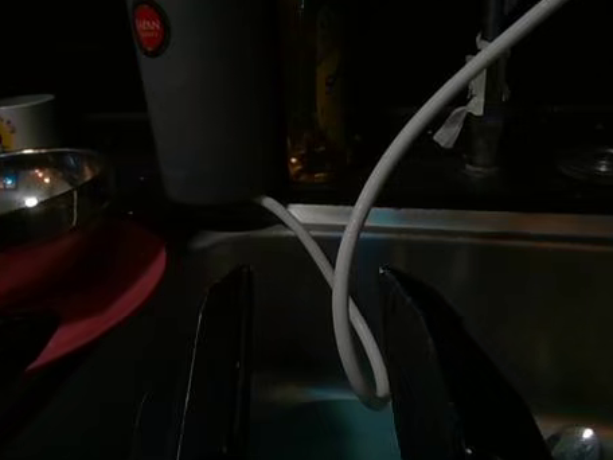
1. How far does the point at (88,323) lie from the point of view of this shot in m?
Around 0.298 meters.
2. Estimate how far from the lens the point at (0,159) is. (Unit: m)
Around 0.389 meters.
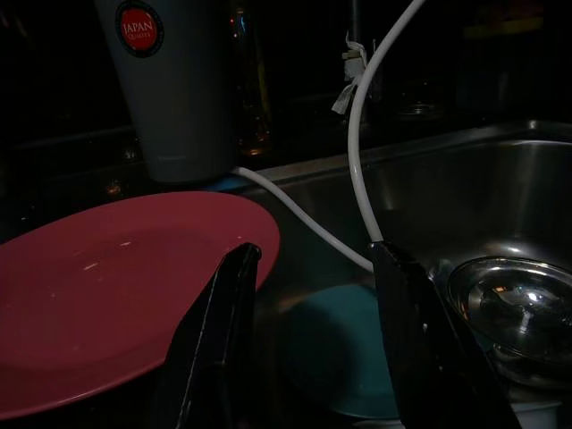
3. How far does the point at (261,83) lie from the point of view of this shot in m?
Around 0.458 meters.
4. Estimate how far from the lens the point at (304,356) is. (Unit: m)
Around 0.436 meters.
